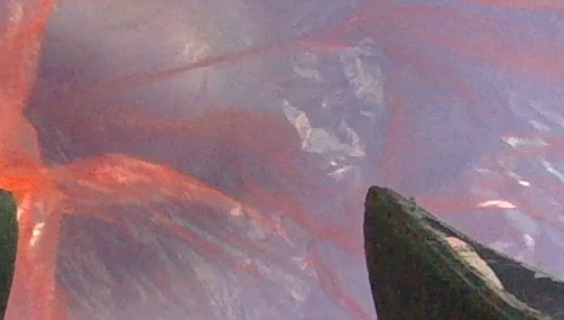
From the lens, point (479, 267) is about 10 centimeters away.
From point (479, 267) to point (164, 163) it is 12 centimeters.
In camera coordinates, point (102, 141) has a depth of 20 centimeters.
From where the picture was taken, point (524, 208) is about 22 centimeters away.
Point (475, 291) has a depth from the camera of 9 centimeters.
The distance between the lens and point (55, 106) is 20 centimeters.
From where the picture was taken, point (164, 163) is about 21 centimeters away.
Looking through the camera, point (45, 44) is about 20 centimeters away.
